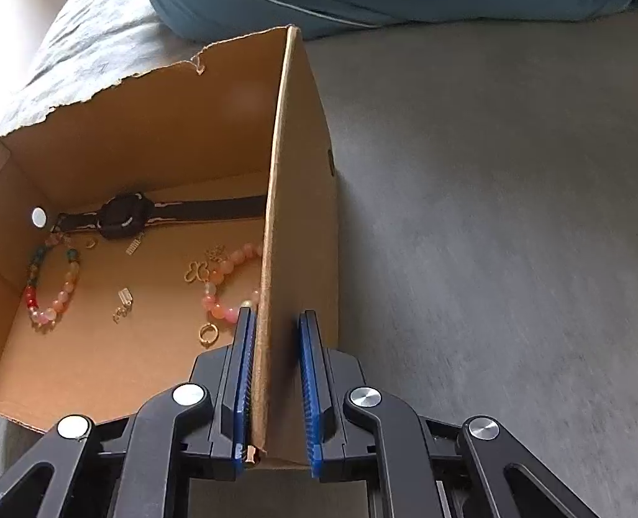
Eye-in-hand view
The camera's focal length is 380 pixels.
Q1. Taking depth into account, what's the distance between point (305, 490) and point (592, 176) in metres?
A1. 0.28 metres

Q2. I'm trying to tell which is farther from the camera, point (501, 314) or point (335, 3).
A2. Point (335, 3)

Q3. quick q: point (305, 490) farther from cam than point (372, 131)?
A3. No

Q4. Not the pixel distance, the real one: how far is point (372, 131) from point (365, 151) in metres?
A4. 0.02 metres

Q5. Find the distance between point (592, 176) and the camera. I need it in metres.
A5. 0.22 metres

